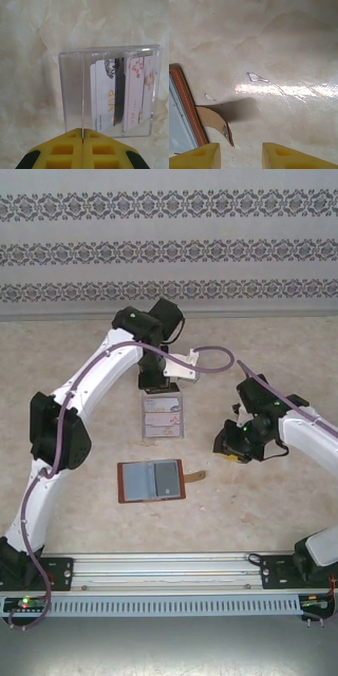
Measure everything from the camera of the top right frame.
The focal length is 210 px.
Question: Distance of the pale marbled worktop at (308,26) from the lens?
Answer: 12.1 cm, roughly.

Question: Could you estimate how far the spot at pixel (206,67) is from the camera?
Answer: About 16.6 cm from the camera.

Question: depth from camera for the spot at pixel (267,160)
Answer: Looks like 8.0 cm.

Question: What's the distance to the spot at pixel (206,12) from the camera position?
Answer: Maybe 14.3 cm.

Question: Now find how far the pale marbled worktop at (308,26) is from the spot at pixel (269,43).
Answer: Estimated: 2.7 cm.

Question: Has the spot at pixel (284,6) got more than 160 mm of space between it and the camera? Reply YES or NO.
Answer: NO

